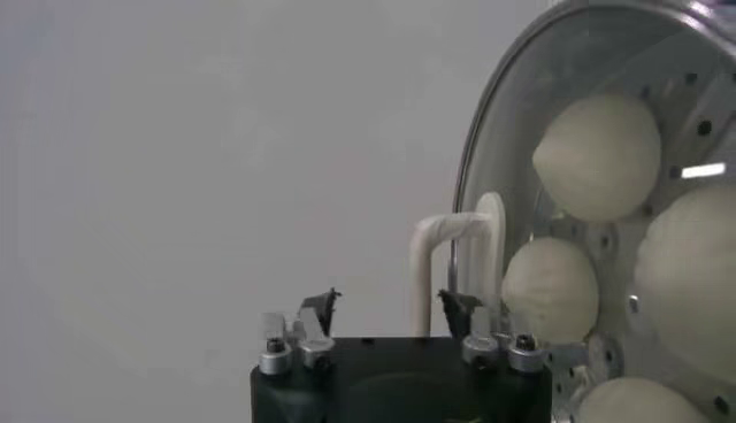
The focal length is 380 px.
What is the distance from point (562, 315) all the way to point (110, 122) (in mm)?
529

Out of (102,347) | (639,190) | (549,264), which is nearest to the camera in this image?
(639,190)

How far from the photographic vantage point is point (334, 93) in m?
0.511

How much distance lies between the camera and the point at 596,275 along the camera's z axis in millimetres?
258

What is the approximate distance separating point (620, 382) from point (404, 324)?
0.292 m

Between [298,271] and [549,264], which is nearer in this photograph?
[549,264]

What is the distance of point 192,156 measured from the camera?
0.475 m

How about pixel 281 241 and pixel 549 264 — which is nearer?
pixel 549 264

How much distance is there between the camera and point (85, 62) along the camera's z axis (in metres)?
0.470

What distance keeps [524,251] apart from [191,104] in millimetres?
434

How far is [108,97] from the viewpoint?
1.533 feet

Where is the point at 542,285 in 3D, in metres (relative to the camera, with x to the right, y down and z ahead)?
(0.118, 0.050, 0.258)

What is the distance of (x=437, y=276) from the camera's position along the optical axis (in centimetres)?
51.6

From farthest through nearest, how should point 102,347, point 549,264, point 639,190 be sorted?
point 102,347 > point 549,264 > point 639,190

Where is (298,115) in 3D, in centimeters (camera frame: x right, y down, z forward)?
(-9.5, -12.9, 50.2)

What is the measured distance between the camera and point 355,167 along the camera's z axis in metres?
0.503

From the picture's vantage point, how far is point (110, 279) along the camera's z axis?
44.7cm

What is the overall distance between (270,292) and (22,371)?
290 mm

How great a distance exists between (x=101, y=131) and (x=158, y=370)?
0.976ft

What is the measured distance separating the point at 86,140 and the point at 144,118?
0.233 feet

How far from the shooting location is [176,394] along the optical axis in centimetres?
44.2

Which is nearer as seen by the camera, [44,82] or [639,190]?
[639,190]

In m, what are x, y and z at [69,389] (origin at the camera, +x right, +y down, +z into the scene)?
(-0.348, 0.203, 0.433)
